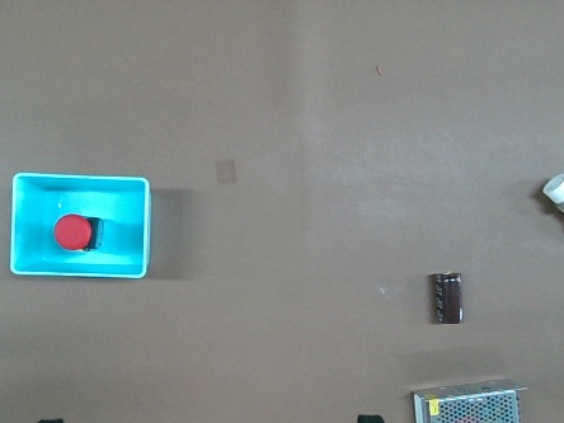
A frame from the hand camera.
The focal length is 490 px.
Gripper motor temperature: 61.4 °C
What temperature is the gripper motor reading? 61.4 °C
depth of the red button at x=71, y=231
No need to be exact. ~51 cm
How far does the camera sit from the surface at x=501, y=277? No need to be exact. ~65 cm
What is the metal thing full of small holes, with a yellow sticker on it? It looks like a power supply unit in a metal case.
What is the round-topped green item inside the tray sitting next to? The round-topped item in the tray is red, not green, and it sits against a dark part.
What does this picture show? A brownish-grey surface seen from above, with a bright blue tray holding a round red-topped item, a dark cylinder, a perforated metal box and a white object at the right edge.
